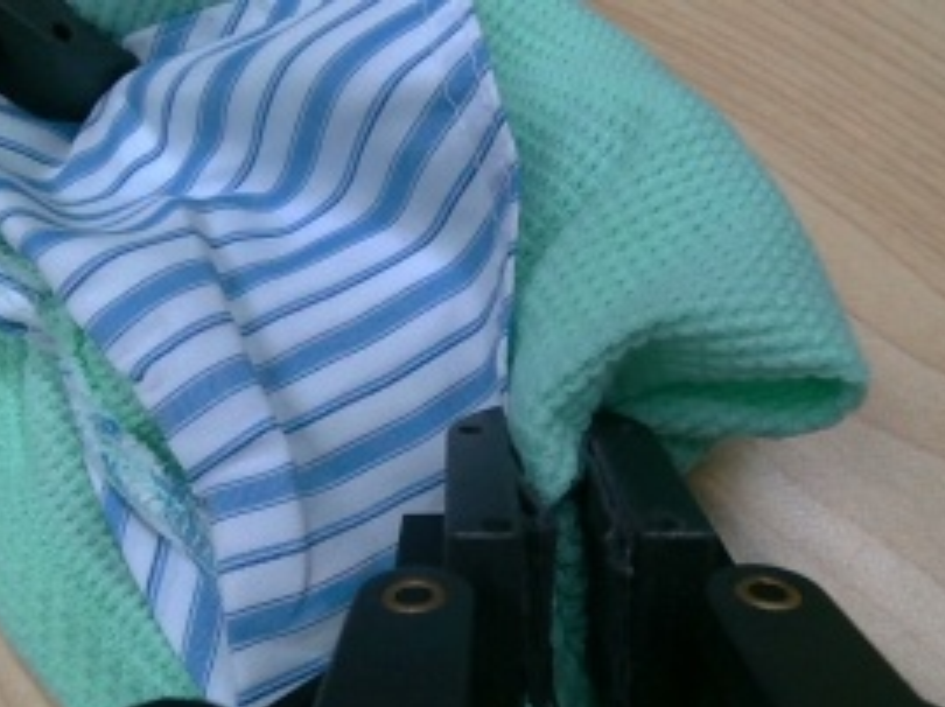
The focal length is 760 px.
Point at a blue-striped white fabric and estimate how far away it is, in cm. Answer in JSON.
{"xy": [260, 225], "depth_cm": 11.3}
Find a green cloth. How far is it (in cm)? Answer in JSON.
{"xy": [684, 330], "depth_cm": 8.4}
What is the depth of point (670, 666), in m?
0.07
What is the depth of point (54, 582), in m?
0.09
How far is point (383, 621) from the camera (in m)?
0.07
